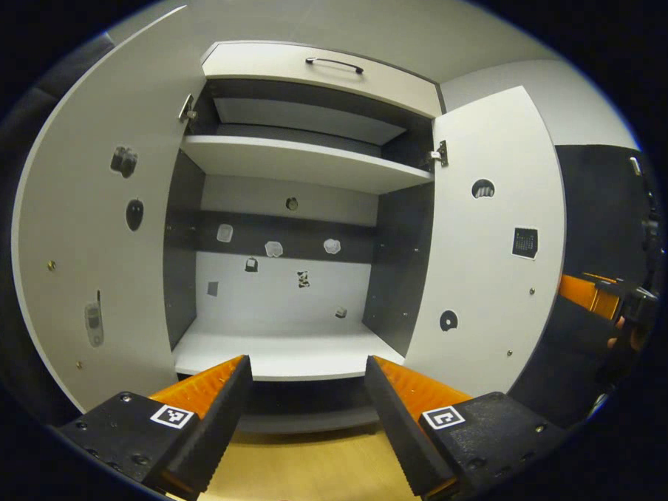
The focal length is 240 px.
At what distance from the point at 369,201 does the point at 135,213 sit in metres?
0.571

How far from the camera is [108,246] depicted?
0.137m

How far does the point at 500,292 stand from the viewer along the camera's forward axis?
252mm

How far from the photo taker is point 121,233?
0.157m

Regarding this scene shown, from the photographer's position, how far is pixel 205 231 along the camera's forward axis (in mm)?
534

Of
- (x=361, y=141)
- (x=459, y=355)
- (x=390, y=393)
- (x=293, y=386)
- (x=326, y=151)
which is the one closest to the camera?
(x=390, y=393)

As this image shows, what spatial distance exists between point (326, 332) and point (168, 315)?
395mm

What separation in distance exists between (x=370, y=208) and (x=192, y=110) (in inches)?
20.49

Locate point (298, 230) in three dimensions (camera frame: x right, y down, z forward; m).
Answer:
(-0.090, -0.058, 0.603)

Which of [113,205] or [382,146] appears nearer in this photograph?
[113,205]

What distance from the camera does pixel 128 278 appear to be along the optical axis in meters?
0.173

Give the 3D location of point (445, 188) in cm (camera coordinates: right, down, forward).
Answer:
(20.1, -12.6, 37.5)

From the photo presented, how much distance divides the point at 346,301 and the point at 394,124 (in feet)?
1.783

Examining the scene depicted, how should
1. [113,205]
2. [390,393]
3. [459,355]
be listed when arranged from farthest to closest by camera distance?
[459,355] > [113,205] > [390,393]

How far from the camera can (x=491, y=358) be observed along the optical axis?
0.235m

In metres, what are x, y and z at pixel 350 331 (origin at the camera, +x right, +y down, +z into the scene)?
(0.048, 0.247, 0.603)

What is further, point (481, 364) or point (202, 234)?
point (202, 234)

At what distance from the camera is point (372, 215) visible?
0.656 m

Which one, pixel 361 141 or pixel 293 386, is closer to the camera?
pixel 293 386

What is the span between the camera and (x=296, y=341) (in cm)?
50.3

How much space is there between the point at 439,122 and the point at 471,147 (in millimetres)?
120

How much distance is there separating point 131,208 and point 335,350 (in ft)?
1.566

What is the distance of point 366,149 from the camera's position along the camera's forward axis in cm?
61.9
